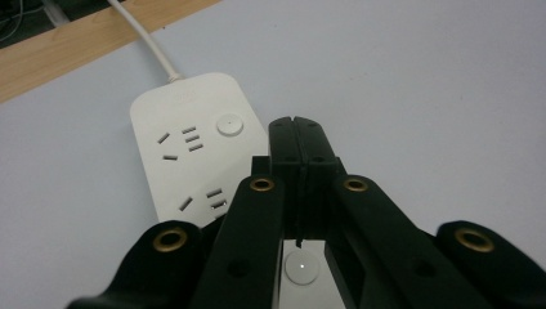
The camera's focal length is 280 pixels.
what is distance of the point at [329, 204] to the camera
(in cm)
Answer:
Around 8.0 centimeters.
Is the point at [108, 63] in front of the point at [119, 138], as seen from the camera? Answer yes or no.
Answer:
no
Distance between the point at [318, 23] and the point at [108, 63] please
(in cm)
Answer:
About 19.1 centimeters apart.
